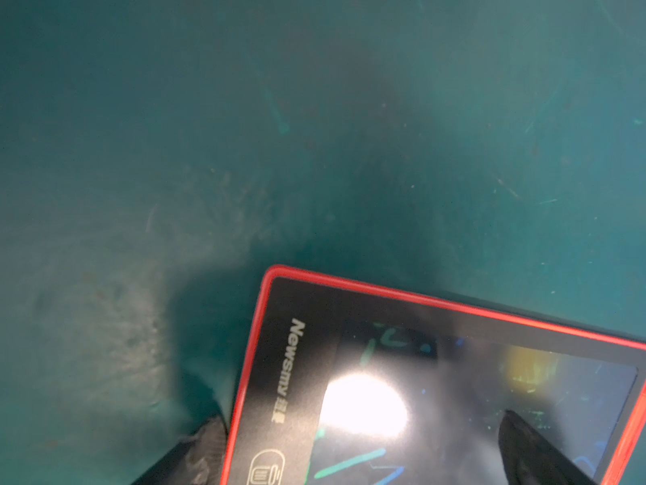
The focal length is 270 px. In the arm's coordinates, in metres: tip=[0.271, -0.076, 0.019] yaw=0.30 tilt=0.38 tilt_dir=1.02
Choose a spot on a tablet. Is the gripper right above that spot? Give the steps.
Tablet: at (385, 378)
Spot straight below the gripper: (358, 398)
Offset right in the image ≈ 0.011 m
Offset up in the image ≈ 0.006 m
Image right, in the arm's axes = (cos(yaw), sin(yaw)) = (cos(0.30), sin(0.30)) = (0.955, 0.296)
Image up, in the arm's axes = (-sin(yaw), cos(yaw)) = (-0.296, 0.955)
Move = offset right · image right + offset up · image up = 0.011 · (0.955, 0.296) + 0.006 · (-0.296, 0.955) = (0.009, 0.009) m
Target = tip + move = (0.271, -0.076) + (0.009, 0.009) = (0.280, -0.067) m
Distance to move = √(0.009² + 0.009²) = 0.013 m
Lined up (within 0.02 m)? 0.013 < 0.02, so yes
